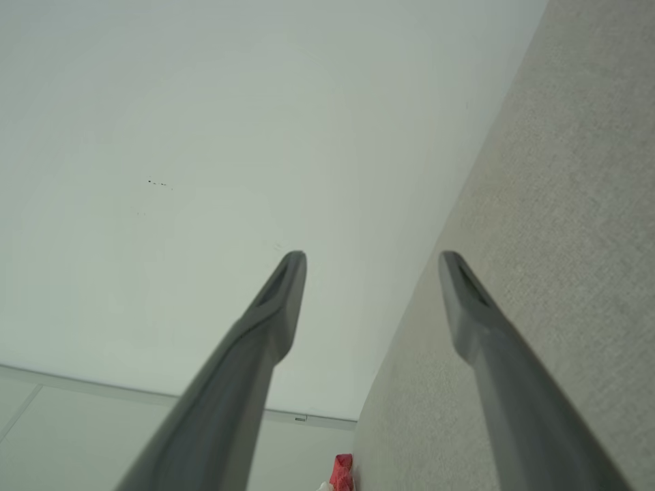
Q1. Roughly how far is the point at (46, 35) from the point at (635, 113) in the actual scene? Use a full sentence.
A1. In the real scene, the point at (46, 35) and the point at (635, 113) are separated by 822 mm, point to point.

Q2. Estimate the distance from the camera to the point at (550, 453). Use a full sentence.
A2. The camera's distance to the point at (550, 453) comes out to 49 mm.

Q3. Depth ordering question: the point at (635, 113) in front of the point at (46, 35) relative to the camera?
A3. Yes.

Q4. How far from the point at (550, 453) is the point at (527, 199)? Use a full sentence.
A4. The distance from the point at (527, 199) to the point at (550, 453) is 242 mm.

